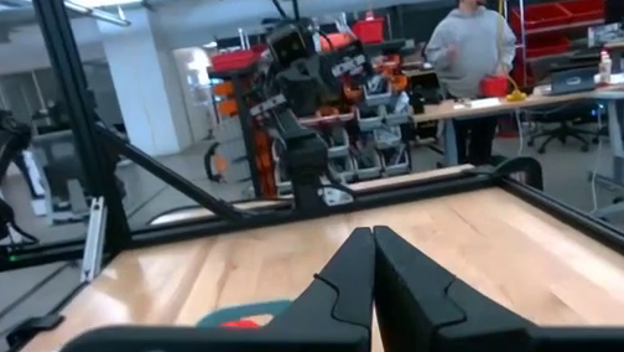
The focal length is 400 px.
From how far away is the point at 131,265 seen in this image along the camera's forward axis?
682mm

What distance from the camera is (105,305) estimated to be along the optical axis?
556mm

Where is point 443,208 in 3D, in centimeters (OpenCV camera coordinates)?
(22.8, 5.7, 68.1)

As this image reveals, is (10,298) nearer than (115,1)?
Yes

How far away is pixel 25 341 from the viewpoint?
19.74 inches

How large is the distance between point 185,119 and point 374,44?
3473 mm

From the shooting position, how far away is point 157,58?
4818 millimetres

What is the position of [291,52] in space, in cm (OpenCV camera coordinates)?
(-2.7, -16.7, 54.3)

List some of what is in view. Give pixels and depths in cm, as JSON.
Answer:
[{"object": "person", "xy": [469, 50], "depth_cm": 252.1}]

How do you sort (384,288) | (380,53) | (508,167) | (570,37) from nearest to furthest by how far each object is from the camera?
(384,288), (508,167), (380,53), (570,37)

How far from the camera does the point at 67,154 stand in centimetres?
306.5

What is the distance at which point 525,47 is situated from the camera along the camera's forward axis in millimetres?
3515

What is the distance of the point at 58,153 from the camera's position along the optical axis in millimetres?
3080

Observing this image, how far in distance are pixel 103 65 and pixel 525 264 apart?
17.398ft

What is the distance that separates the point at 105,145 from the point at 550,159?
3538 mm

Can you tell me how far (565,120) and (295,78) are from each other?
3747 millimetres

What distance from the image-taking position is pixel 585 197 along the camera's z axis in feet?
7.989

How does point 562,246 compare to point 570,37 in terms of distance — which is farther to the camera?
point 570,37
